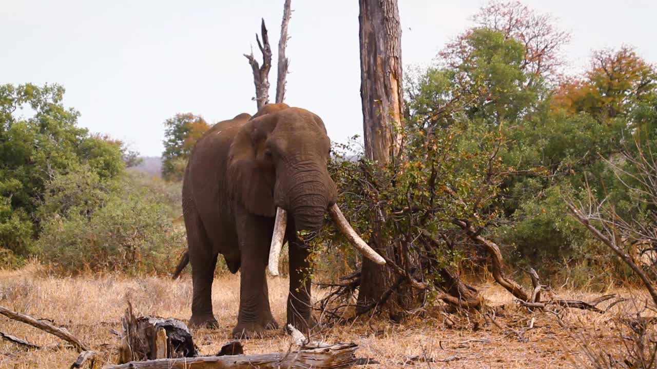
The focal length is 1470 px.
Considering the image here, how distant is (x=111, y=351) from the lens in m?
12.2

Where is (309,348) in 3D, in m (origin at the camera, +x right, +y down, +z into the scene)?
(-0.13, 1.12, 10.04)

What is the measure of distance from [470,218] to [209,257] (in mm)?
4667

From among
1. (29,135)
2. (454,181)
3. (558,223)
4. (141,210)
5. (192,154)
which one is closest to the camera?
(454,181)

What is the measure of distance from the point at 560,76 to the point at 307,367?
5549 cm

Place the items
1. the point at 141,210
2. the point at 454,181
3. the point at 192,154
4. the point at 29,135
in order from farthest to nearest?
the point at 29,135, the point at 141,210, the point at 192,154, the point at 454,181

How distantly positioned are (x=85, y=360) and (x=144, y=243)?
19405mm

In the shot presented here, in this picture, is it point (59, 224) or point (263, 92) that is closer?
point (59, 224)

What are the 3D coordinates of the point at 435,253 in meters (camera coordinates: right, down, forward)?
(1.17, 0.76, 16.16)

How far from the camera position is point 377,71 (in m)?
18.2

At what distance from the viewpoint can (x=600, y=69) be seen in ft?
177

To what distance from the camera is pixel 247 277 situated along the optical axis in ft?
52.9

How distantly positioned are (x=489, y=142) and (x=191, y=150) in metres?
5.80

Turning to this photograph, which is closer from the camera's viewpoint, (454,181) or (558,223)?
(454,181)

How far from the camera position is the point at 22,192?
37.6m

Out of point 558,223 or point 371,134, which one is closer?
point 371,134

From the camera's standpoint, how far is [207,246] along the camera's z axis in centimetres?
1944

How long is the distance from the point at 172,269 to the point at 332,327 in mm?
15389

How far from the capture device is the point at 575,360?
11.7 meters

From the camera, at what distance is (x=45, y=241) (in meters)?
31.9

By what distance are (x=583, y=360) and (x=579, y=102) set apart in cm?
4144

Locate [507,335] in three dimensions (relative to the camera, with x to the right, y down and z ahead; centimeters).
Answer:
(175, 148, 1437)

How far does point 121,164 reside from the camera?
41.2m
